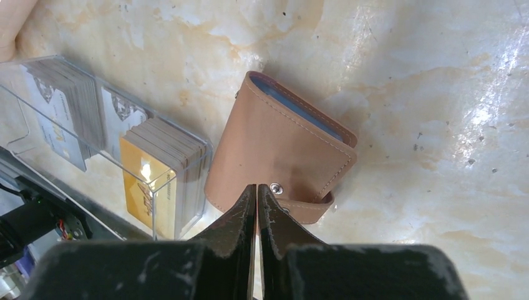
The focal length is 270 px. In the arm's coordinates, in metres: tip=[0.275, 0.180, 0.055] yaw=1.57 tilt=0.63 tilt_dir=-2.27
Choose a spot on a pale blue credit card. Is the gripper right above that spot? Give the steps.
Pale blue credit card: at (261, 84)
Spot straight below the gripper: (273, 172)
Offset right in the image ≈ -0.013 m
Offset up in the image ≈ 0.050 m
Image right, in the arm's axes = (cos(yaw), sin(yaw)) = (cos(1.57), sin(1.57)) = (0.001, 1.000)
Image up, in the arm's axes = (-sin(yaw), cos(yaw)) = (-1.000, 0.001)
Move = offset right × image right + offset up × image up = -0.013 × (0.001, 1.000) + 0.050 × (-1.000, 0.001) = (-0.050, -0.013) m
Target = tip + move = (0.275, 0.180) + (-0.050, -0.013) = (0.225, 0.167) m
Distance to move = √((-0.050)² + (-0.013)²) = 0.052 m
Lined up (within 0.02 m)? 0.052 ≥ 0.02, so no
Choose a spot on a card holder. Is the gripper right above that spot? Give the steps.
Card holder: at (285, 149)
Spot straight below the gripper: (273, 172)
Offset right in the image ≈ 0.007 m
Offset up in the image ≈ 0.017 m
Image right, in the arm's axes = (cos(yaw), sin(yaw)) = (cos(1.57), sin(1.57)) = (0.001, 1.000)
Image up, in the arm's axes = (-sin(yaw), cos(yaw)) = (-1.000, 0.001)
Move = offset right × image right + offset up × image up = 0.007 × (0.001, 1.000) + 0.017 × (-1.000, 0.001) = (-0.017, 0.007) m
Target = tip + move = (0.275, 0.180) + (-0.017, 0.007) = (0.258, 0.187) m
Distance to move = √((-0.017)² + 0.007²) = 0.018 m
Lined up (within 0.02 m)? 0.018 < 0.02, so yes
